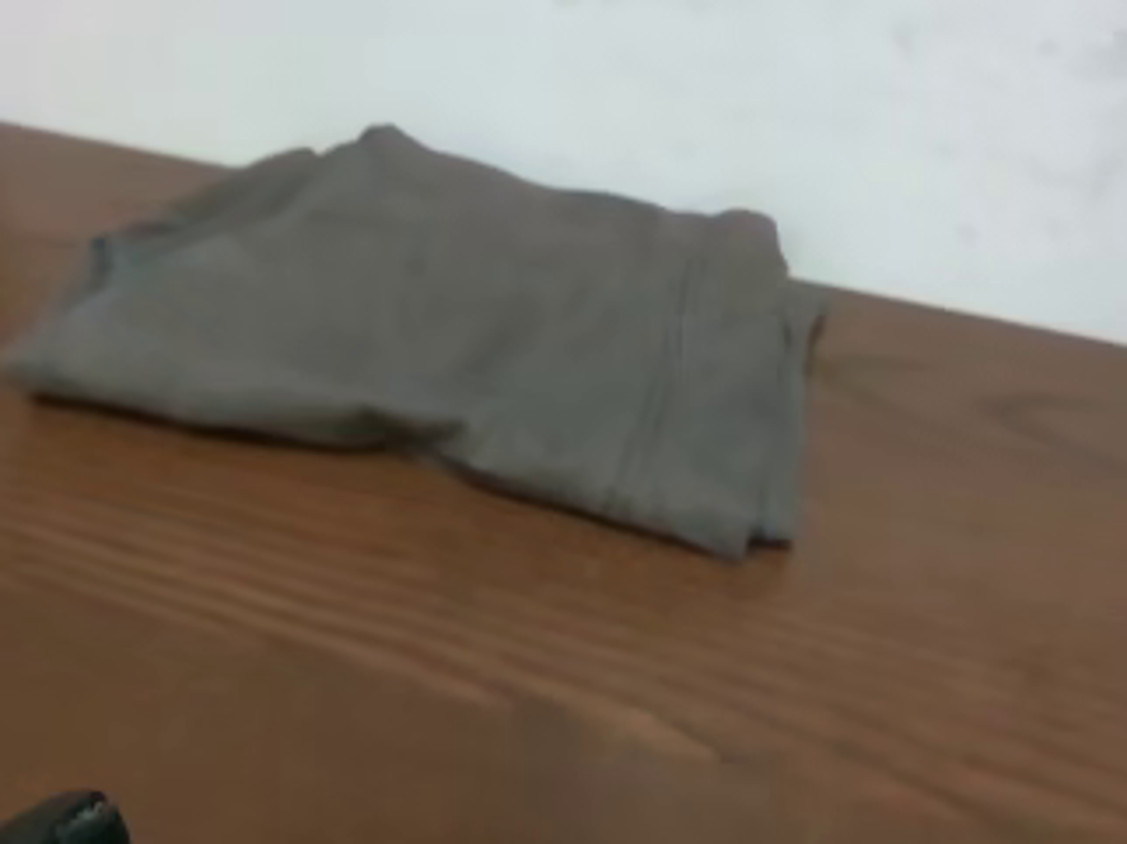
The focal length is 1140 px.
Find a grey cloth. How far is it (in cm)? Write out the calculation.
Position in the image: (372, 299)
Edges: (105, 235), (803, 399)
Apparent size = sqrt((803 - 105)**2 + (399 - 235)**2) = 717 px
True size ~ 31.9 cm
Depth = focal length * true size / apparent size = 1140 * 31.9 / 717 = 50.7 cm
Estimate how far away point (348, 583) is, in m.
0.365
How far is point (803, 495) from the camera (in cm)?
43.9
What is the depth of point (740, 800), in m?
0.311
